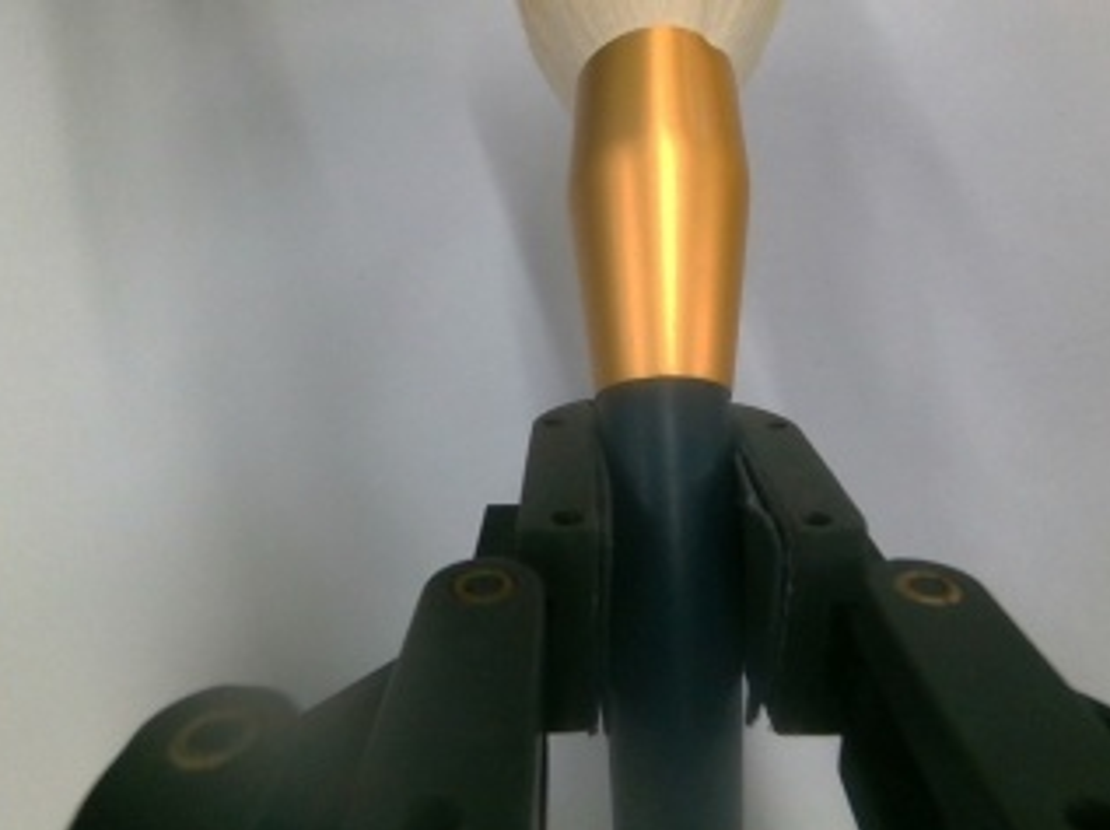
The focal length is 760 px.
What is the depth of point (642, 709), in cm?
7.8
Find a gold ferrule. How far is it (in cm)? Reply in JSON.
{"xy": [656, 152], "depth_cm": 8.2}
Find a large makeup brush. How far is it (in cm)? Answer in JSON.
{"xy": [646, 61], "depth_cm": 8.5}
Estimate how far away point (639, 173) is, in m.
0.083
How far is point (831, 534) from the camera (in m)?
0.071
